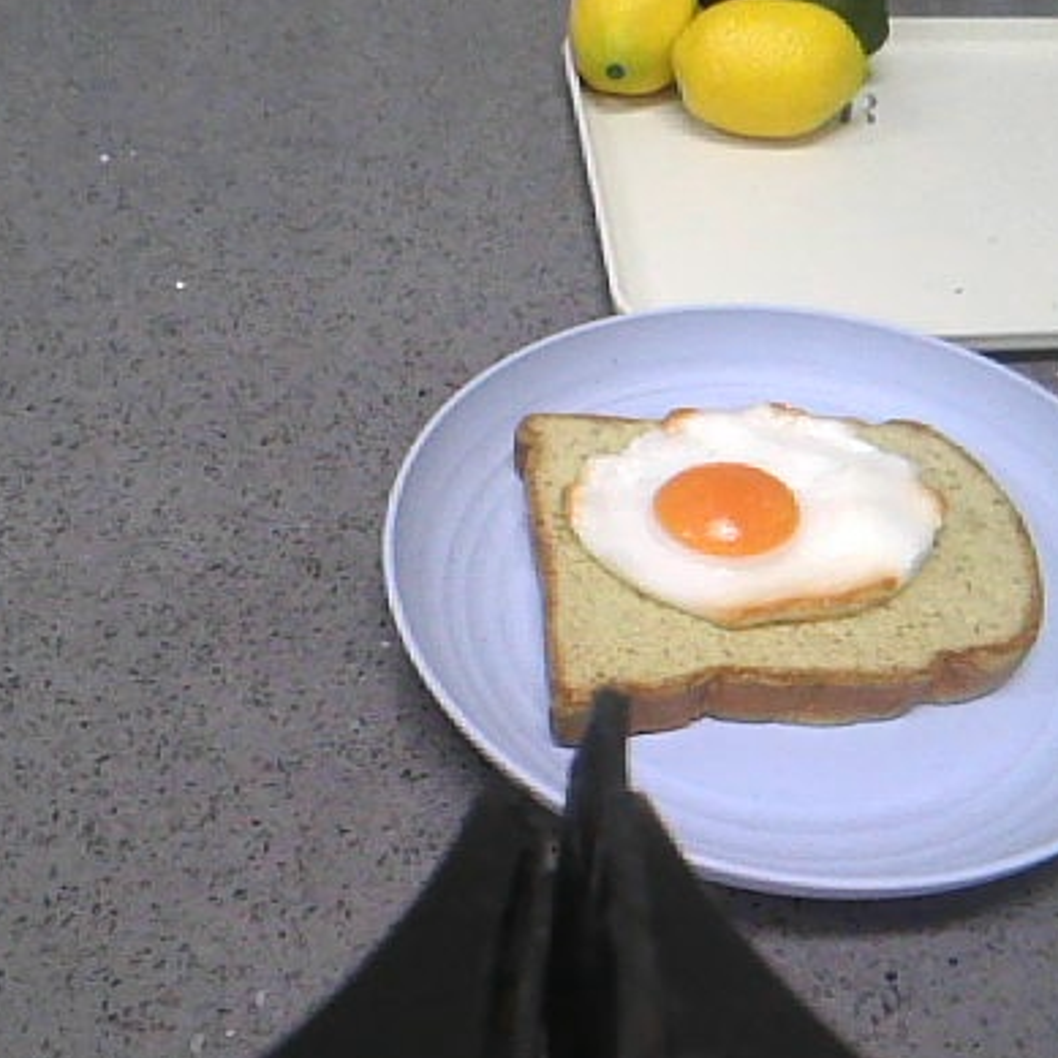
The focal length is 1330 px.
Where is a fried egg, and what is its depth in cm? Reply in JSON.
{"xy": [765, 512], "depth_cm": 37.0}
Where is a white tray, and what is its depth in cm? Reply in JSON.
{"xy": [1029, 180], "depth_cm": 57.8}
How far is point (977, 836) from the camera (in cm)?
32.5
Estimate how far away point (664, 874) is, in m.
0.103
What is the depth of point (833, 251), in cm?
53.1
